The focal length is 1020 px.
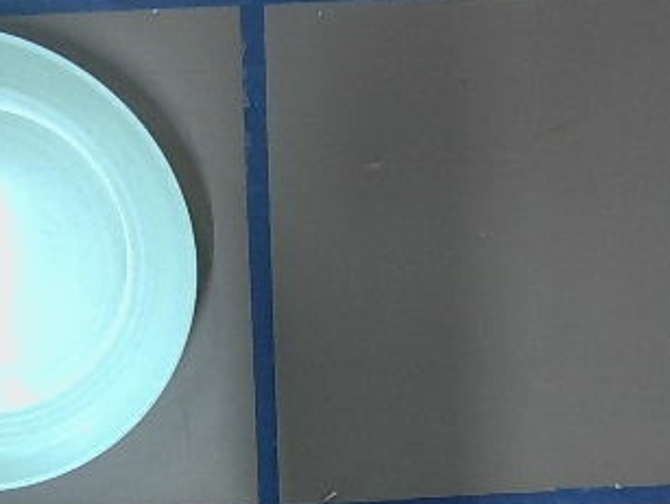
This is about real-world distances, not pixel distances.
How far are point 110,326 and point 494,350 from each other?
0.174 meters

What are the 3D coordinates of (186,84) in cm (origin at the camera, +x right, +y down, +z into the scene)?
(-6.3, -7.0, 43.4)

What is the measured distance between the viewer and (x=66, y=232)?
43.3 centimetres

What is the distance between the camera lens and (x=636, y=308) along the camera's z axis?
47.4 cm

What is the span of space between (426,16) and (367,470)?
0.204 metres

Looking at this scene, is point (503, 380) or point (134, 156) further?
point (503, 380)

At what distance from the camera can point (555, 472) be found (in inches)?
19.12

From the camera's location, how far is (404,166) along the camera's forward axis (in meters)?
0.450

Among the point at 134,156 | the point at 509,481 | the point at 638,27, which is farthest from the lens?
the point at 509,481

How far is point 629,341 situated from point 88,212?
9.83 inches

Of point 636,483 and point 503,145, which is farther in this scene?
point 636,483

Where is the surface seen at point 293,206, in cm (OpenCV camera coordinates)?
(-1.8, -2.0, 44.8)

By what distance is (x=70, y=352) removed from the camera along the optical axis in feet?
1.449

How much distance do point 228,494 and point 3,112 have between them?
199 millimetres

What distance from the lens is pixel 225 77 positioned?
17.13 inches

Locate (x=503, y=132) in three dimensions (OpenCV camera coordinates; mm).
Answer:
(71, -51, 452)

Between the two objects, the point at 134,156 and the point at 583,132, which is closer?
the point at 134,156

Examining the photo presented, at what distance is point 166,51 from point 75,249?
92 mm

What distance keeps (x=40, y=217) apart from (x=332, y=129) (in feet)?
0.428

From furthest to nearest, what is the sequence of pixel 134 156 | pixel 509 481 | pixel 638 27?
pixel 509 481 > pixel 638 27 > pixel 134 156

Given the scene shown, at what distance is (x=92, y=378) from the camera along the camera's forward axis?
44.1cm

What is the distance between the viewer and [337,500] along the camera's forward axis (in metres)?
0.477

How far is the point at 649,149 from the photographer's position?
460 millimetres
